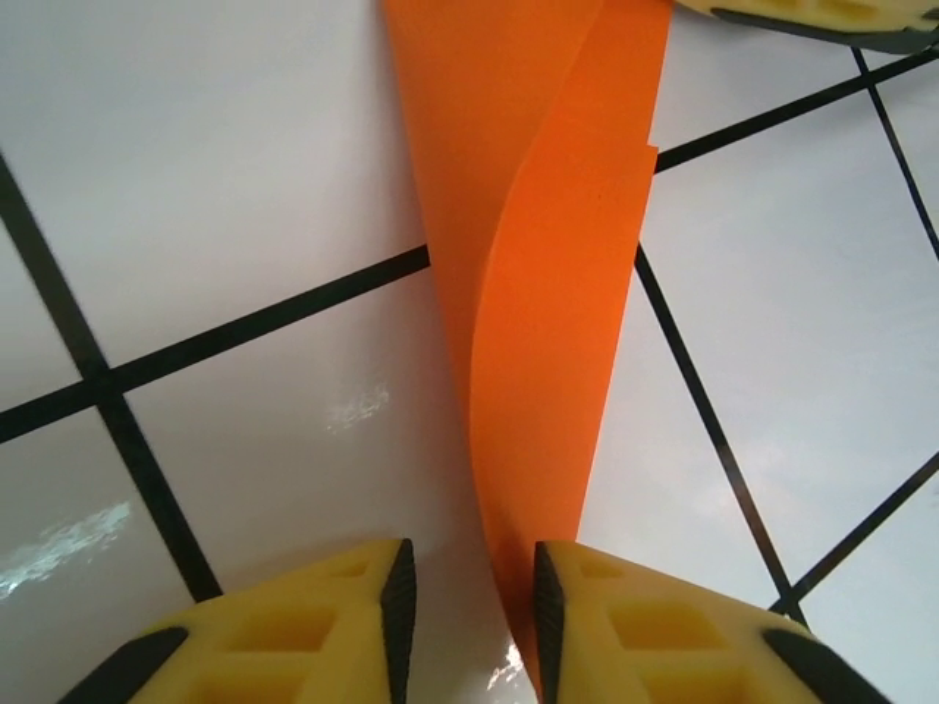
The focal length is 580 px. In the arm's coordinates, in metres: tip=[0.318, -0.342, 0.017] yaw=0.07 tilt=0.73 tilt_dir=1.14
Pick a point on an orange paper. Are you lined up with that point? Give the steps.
Orange paper: at (530, 94)
Going straight down, the gripper lands at: (456, 558)
Offset right in the image ≈ 0.010 m
Offset up in the image ≈ 0.084 m
Image right, in the arm's axes = (cos(yaw), sin(yaw)) = (cos(0.07), sin(0.07)) = (0.998, 0.070)
Image up, in the arm's axes = (-sin(yaw), cos(yaw)) = (-0.070, 0.998)
Move = offset right · image right + offset up · image up = 0.010 · (0.998, 0.070) + 0.084 · (-0.070, 0.998) = (0.004, 0.085) m
Goal = tip + move = (0.318, -0.342) + (0.004, 0.085) = (0.322, -0.257) m
Distance to move = √(0.004² + 0.085²) = 0.085 m
Lined up (within 0.02 m)? 0.085 ≥ 0.02, so no
